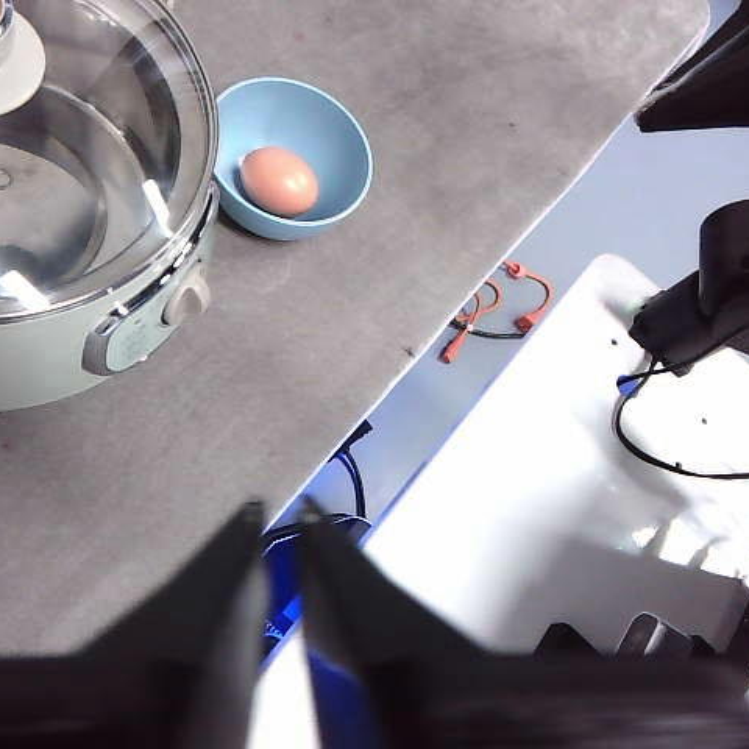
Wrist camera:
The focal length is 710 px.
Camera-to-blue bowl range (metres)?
0.519 m
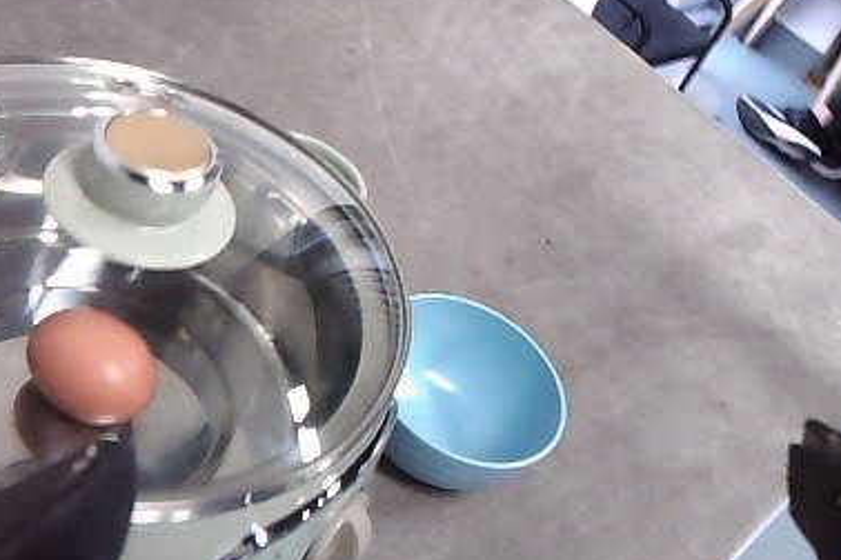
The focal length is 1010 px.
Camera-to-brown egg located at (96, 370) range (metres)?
0.415 m
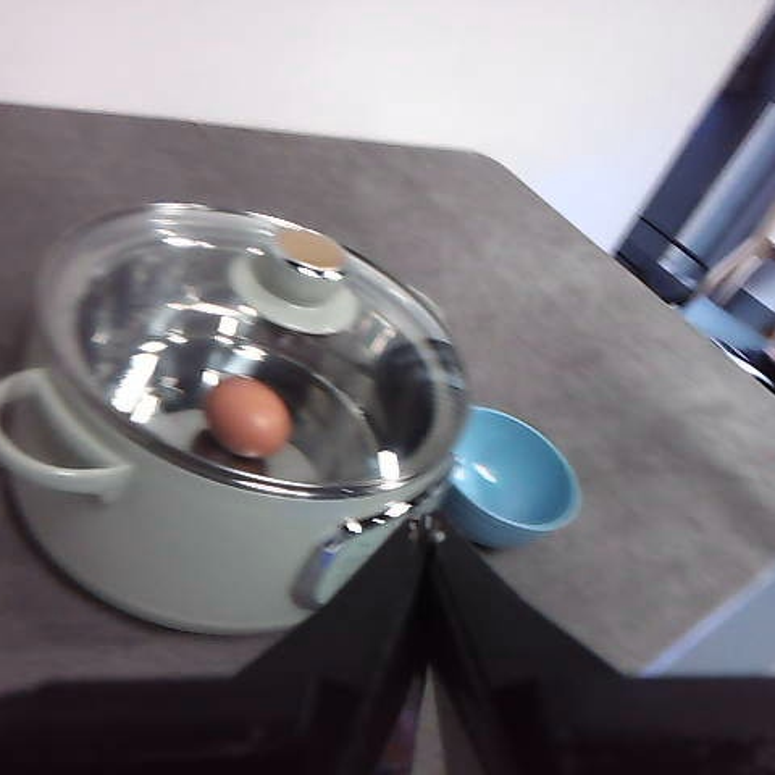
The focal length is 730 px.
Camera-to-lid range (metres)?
0.447 m
